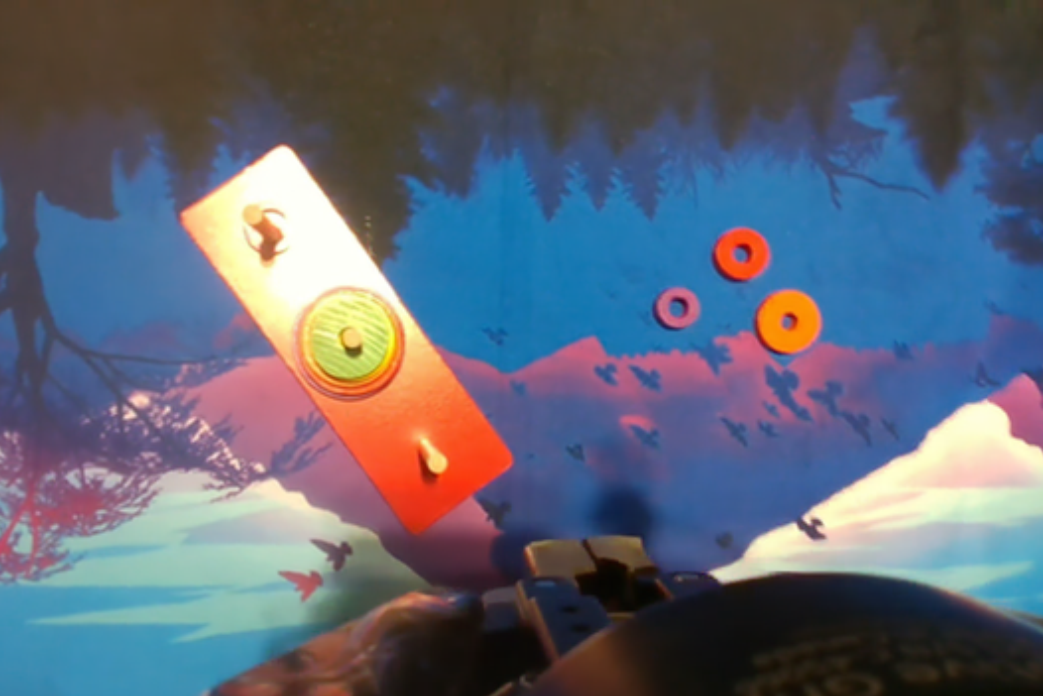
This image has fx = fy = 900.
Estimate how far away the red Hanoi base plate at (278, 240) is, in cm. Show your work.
True size ≈ 18.0 cm
Opposite edges: (233, 181), (464, 498)
Apparent size = √((464 − 233)² + (498 − 181)²) = 392 px
Distance = focal length × true size ÷ apparent size = 900 × 18.0 ÷ 392 = 41.3 cm
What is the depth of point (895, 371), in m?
0.437
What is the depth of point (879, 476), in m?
0.436
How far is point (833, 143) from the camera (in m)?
0.436
